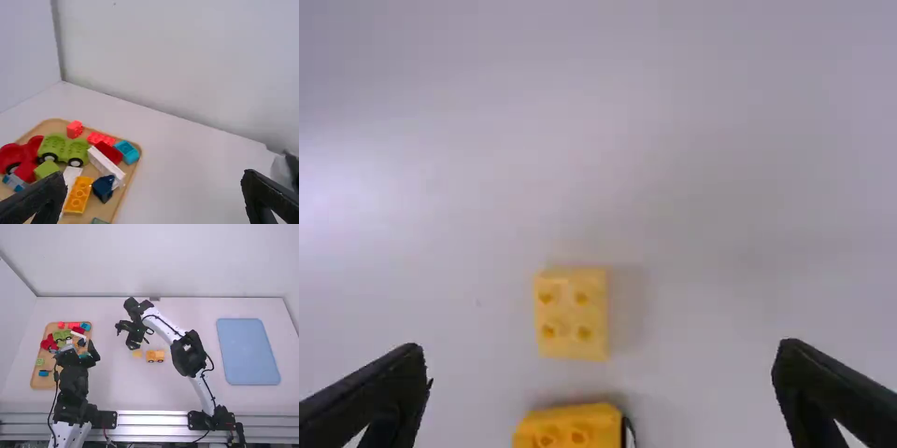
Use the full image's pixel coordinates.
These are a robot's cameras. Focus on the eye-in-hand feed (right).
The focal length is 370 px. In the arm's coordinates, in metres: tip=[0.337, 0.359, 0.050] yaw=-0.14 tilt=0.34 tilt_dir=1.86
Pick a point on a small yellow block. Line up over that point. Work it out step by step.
Small yellow block: pixel (571, 316)
Where the gripper would land: (628, 275)
Offset right in the picture ≈ -0.025 m
Offset up in the picture ≈ -0.016 m
Picture right, in the arm's axes = (cos(yaw), sin(yaw)) = (cos(-0.14), sin(-0.14)) = (0.990, -0.140)
Picture up, in the arm's axes = (-sin(yaw), cos(yaw)) = (0.140, 0.990)
Move = offset right × picture right + offset up × picture up = -0.025 × (0.990, -0.140) + (-0.016) × (0.140, 0.990) = (-0.027, -0.012) m
Goal = tip + move = (0.337, 0.359) + (-0.027, -0.012) = (0.310, 0.347) m
Distance to move = √((-0.027)² + (-0.012)²) = 0.030 m
Already lined up (within 0.02 m)? 0.030 ≥ 0.02, so no
